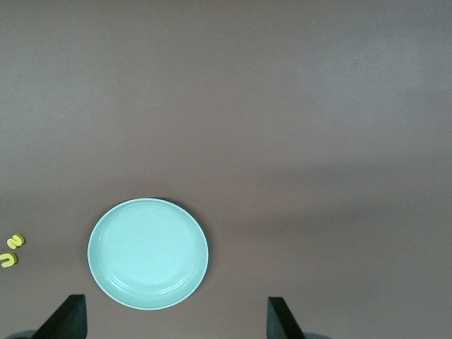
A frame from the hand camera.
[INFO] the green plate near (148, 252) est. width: 20 cm
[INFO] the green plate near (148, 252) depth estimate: 53 cm
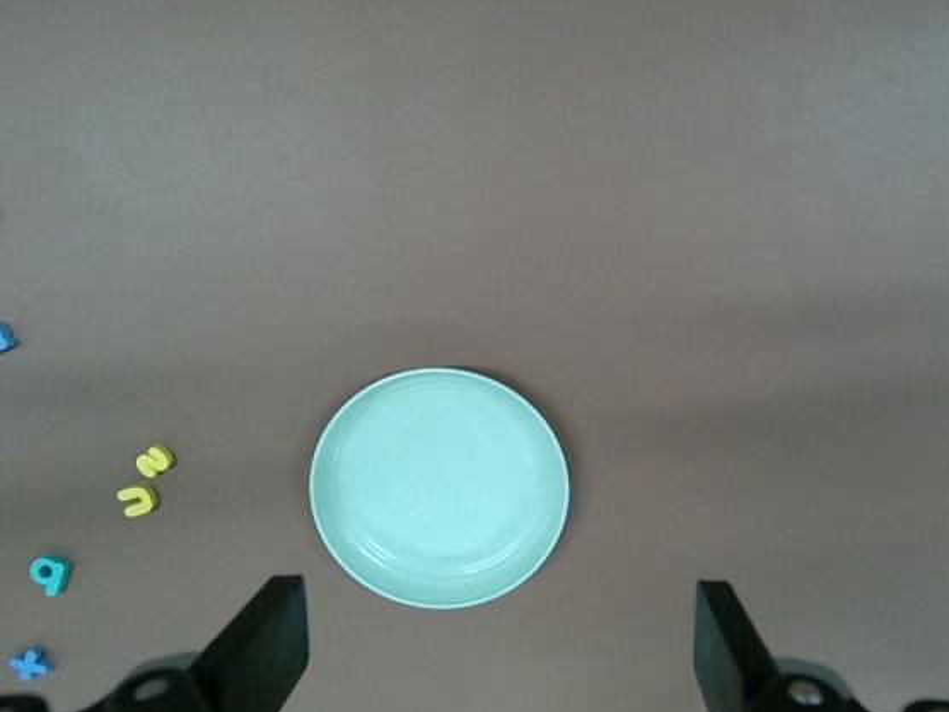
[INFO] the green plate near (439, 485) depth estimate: 53 cm
